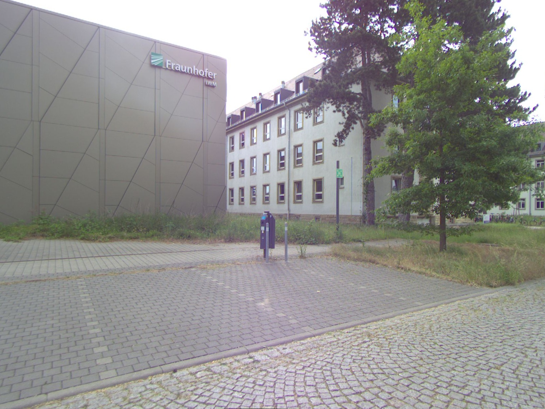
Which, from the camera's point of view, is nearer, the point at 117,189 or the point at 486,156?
the point at 486,156

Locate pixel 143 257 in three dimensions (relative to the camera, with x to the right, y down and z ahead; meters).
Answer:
(-3.62, 1.41, 9.23)

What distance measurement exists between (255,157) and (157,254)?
31.0 metres

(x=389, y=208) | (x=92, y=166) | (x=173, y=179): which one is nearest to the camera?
(x=389, y=208)

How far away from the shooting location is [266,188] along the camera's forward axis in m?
39.9

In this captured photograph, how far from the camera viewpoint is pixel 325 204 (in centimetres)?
2998

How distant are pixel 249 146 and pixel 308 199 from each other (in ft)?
42.5

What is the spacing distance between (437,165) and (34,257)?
11518 mm

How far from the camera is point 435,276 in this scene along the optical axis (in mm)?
7992

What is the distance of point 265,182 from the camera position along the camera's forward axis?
1517 inches

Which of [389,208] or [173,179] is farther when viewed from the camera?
[173,179]

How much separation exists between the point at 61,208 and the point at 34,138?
3.21 m

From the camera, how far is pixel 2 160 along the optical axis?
14206 millimetres

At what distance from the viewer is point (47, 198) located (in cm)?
1515

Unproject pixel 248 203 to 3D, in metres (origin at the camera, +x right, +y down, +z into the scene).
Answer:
(-3.04, -0.13, 41.59)

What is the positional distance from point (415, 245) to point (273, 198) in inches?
996

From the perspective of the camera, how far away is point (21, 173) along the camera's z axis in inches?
573

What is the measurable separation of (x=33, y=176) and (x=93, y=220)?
3.87 metres

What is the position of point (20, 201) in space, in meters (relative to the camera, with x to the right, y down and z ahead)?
(-11.25, -0.12, 14.55)

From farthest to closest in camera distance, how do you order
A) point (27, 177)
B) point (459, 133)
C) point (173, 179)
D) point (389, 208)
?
point (173, 179) → point (27, 177) → point (389, 208) → point (459, 133)

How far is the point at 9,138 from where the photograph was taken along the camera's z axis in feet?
47.1

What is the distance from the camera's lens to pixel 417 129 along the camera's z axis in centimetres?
1065
